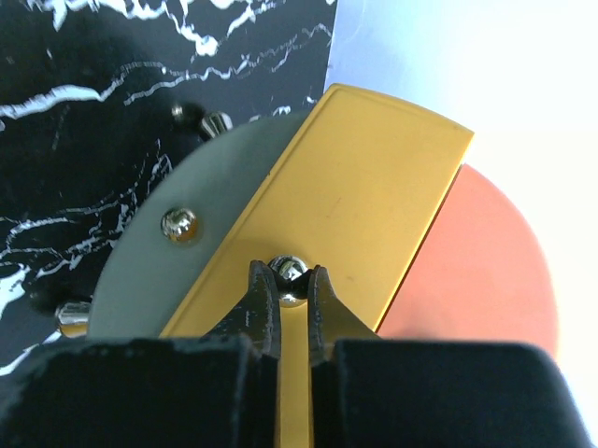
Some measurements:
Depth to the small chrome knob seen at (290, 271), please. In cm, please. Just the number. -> 14.6
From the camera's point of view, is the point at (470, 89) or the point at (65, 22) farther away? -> point at (470, 89)
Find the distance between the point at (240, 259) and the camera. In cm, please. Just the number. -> 16.4
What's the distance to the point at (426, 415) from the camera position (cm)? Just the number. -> 3.0
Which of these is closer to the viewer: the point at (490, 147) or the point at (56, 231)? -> point at (56, 231)
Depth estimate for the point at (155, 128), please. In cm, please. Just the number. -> 23.1
